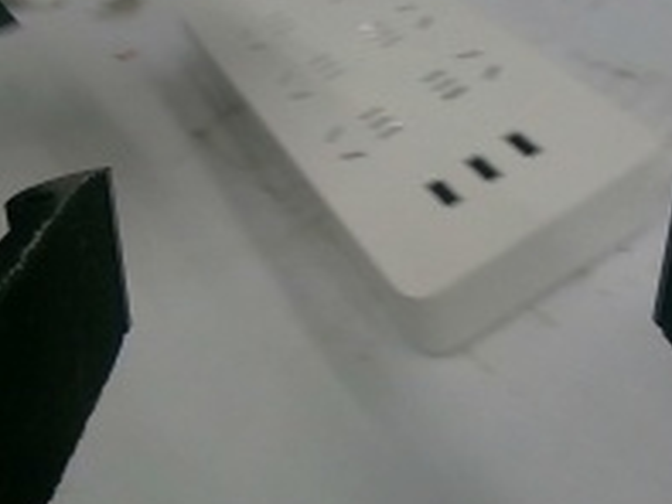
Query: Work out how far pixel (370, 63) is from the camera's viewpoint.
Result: about 0.266 m
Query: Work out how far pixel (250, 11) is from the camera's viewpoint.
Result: about 0.313 m
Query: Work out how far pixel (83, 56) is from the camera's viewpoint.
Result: about 0.394 m
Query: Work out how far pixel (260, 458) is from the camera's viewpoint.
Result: about 0.214 m
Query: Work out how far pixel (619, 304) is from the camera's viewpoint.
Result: about 0.211 m
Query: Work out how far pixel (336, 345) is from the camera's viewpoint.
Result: about 0.230 m
